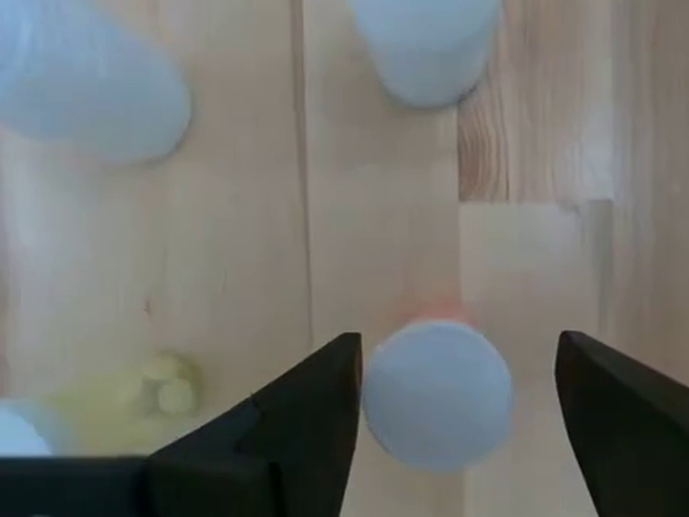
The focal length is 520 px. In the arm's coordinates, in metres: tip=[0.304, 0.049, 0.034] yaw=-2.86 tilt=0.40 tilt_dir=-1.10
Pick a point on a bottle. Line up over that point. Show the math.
Bottle: at (12, 53)
Where the gripper would land: (461, 360)
Gap right in the picture ≈ -0.087 m
Gap up in the picture ≈ 0.059 m
Picture right, in the arm's axes = (cos(yaw), sin(yaw)) = (cos(-2.86), sin(-2.86)) = (-0.961, -0.278)
Picture up, in the arm's axes = (-sin(yaw), cos(yaw)) = (0.278, -0.961)
Move = gap right × picture right + gap up × picture up = -0.087 × (-0.961, -0.278) + 0.059 × (0.278, -0.961) = (0.100, -0.033) m
Goal = tip + move = (0.304, 0.049) + (0.100, -0.033) = (0.404, 0.016) m
Length of the move = √(0.100² + (-0.033)²) = 0.105 m
Lined up before moving (within 0.02 m)? 0.105 ≥ 0.02, so no
